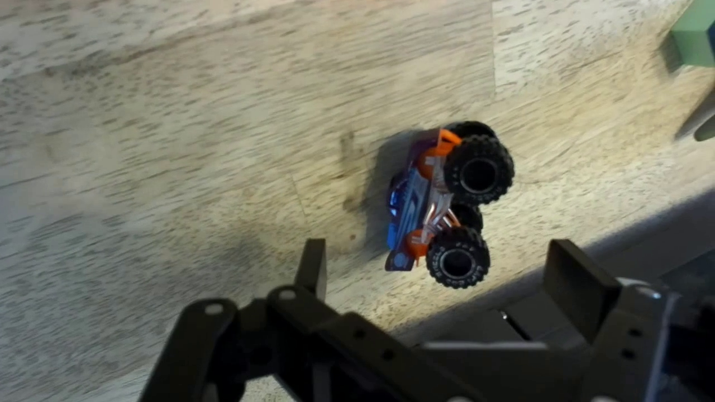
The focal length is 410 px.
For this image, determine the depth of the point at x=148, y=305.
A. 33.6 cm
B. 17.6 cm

B

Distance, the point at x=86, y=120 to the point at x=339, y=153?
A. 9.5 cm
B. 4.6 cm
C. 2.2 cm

A

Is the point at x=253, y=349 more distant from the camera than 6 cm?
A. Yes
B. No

A

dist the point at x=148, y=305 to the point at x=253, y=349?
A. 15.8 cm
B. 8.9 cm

B

